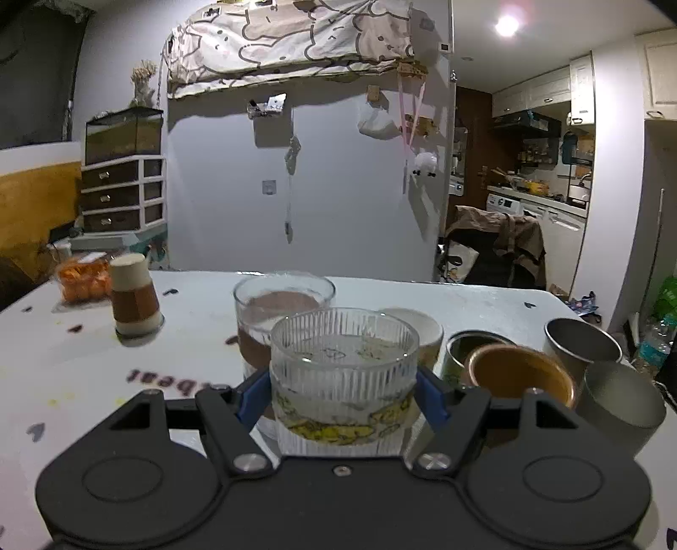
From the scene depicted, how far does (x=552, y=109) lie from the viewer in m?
1.813

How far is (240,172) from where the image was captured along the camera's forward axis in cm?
110.3

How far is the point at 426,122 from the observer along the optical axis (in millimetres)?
996

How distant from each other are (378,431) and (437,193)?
3.758 feet

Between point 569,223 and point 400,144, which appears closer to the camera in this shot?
point 400,144

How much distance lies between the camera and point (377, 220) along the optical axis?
116.1 cm

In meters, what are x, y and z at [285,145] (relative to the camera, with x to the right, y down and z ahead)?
(-0.224, -0.551, 1.063)

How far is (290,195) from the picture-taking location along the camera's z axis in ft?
3.738

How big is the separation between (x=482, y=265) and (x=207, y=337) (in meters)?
1.057

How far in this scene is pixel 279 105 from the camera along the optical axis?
0.971 metres

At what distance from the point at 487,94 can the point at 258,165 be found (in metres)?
2.947

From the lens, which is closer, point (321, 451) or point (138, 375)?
point (321, 451)

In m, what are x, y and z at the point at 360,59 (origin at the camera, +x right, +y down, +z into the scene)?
(0.054, -0.839, 0.896)

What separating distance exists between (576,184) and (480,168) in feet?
4.763

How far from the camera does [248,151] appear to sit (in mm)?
1071

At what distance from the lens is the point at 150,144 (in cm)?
95.8

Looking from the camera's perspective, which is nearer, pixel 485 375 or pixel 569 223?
pixel 485 375

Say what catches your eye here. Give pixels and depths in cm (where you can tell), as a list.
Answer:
- white cup (417, 332)
- ribbed clear glass cup (344, 372)
- copper cup (520, 374): 17.7 cm
- brown sleeve (271, 321)
